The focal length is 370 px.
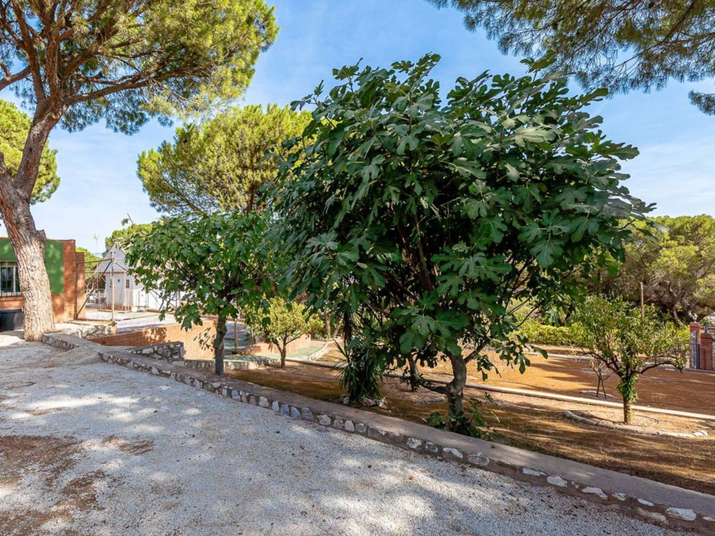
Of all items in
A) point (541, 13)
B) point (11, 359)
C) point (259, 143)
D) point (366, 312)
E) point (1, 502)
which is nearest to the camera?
point (1, 502)

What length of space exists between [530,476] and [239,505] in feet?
5.91

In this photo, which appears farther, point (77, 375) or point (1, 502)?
point (77, 375)

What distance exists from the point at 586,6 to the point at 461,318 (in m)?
4.05

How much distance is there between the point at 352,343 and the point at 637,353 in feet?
15.2

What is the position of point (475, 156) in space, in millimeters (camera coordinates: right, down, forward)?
(728, -706, 2497)

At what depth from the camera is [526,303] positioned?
3.26 meters

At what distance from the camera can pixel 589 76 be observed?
16.4 feet

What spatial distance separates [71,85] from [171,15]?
331 cm

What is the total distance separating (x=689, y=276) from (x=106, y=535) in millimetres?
19637

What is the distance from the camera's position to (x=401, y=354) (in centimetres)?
302

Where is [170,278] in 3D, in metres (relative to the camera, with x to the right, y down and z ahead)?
(-2.67, 0.15, 5.00)

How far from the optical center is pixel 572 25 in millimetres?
4584

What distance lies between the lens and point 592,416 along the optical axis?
5873mm

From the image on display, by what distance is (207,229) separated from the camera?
4.92 metres

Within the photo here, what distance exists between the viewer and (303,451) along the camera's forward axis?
2.69 metres

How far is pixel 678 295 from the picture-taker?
15905 mm

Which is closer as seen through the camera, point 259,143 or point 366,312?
point 366,312

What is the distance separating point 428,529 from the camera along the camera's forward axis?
6.16ft

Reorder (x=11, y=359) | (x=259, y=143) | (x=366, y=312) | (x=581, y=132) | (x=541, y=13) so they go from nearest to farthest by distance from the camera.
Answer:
(x=581, y=132) < (x=366, y=312) < (x=541, y=13) < (x=11, y=359) < (x=259, y=143)

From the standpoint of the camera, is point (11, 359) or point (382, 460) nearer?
point (382, 460)

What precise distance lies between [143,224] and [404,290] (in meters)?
22.2

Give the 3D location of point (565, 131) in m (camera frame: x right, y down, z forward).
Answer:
(1.31, -0.87, 2.57)
